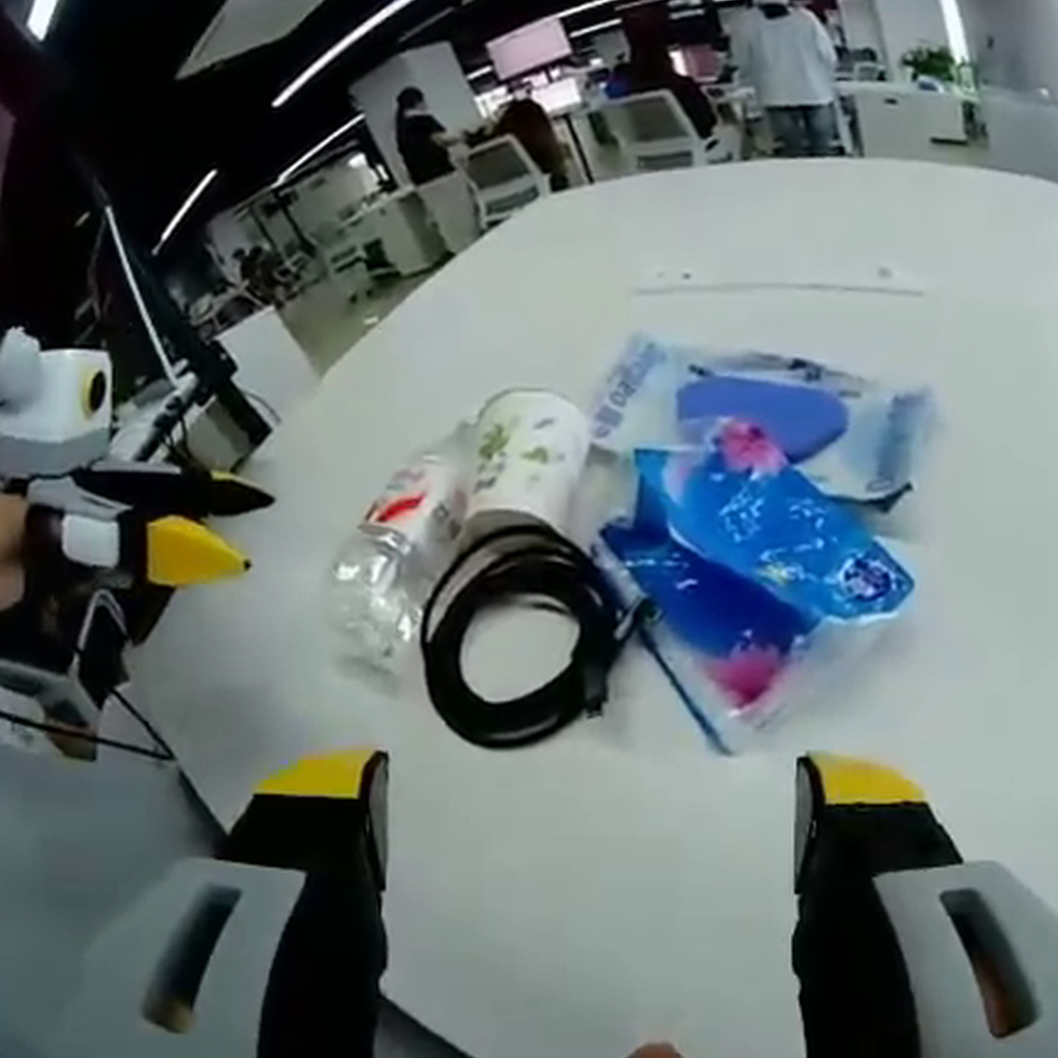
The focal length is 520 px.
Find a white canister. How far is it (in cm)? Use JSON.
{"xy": [531, 433], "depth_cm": 27.2}
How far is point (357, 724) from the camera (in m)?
0.258
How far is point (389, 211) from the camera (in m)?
3.404
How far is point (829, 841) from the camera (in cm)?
7.0
